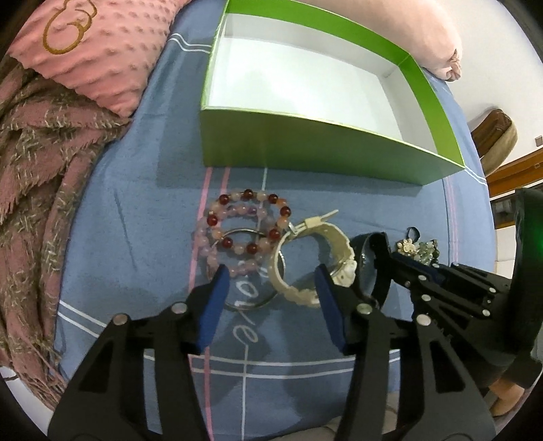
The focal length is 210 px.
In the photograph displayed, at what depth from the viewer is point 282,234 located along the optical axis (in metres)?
0.144

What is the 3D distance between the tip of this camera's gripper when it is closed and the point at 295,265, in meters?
0.038

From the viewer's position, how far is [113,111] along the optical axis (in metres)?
0.125

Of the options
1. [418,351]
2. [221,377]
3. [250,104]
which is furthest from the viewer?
[250,104]

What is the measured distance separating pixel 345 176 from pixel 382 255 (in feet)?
0.277

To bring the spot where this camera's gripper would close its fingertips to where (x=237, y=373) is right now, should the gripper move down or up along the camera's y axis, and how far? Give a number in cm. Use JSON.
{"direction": "down", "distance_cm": 9.2}

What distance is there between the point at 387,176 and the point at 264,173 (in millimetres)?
133

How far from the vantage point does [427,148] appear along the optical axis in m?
0.215

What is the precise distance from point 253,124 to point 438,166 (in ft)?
0.622

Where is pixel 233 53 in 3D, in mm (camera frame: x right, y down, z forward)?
(-45, -193, 188)

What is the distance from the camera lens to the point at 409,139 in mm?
238

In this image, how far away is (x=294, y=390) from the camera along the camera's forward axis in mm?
138

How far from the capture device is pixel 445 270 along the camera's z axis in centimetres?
12.7

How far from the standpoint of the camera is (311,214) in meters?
0.174

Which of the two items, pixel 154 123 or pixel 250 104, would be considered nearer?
pixel 154 123

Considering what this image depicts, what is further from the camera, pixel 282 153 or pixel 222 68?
pixel 222 68

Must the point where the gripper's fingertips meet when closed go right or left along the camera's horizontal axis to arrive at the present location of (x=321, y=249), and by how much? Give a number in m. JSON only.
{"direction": "right", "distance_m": 0.042}

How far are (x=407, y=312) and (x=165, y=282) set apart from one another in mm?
248

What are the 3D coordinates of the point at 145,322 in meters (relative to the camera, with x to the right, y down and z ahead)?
(-0.053, 0.044, 0.067)

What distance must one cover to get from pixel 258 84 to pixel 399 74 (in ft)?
0.787

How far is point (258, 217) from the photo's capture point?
6.35 inches

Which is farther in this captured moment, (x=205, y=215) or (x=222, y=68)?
(x=222, y=68)

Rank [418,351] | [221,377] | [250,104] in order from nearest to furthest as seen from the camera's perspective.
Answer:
[418,351], [221,377], [250,104]

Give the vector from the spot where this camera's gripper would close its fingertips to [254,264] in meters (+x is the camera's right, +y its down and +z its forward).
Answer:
(-0.012, 0.000, 0.018)

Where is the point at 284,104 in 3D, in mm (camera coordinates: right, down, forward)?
(13, -112, 189)

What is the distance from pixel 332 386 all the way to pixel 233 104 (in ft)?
0.945

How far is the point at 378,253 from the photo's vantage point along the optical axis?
0.583 ft
